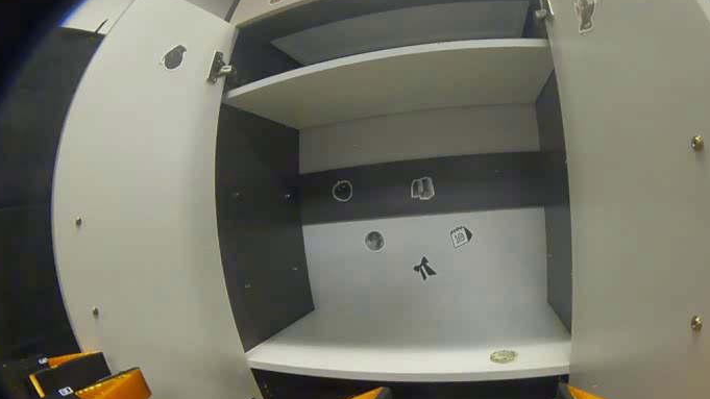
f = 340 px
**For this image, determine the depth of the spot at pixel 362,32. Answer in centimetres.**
About 62.3 cm.

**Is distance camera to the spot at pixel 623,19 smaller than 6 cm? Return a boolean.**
False

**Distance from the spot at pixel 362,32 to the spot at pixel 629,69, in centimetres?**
Estimated: 57.7 cm.

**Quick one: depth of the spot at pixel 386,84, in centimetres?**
52.9 cm, roughly.

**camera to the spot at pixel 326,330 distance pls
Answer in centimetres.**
Depth: 54.2 cm.

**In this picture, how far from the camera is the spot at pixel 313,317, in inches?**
Depth: 25.4 in.

